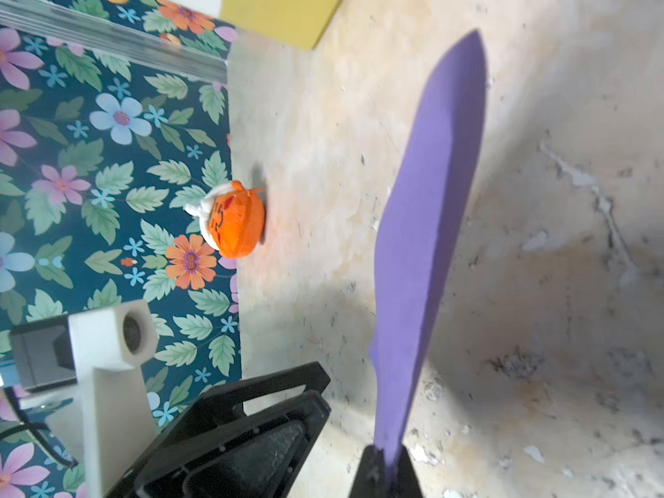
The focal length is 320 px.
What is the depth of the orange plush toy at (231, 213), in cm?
40.8
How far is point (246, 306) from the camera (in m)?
0.552
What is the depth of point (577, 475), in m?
0.112
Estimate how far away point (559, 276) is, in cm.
11.5
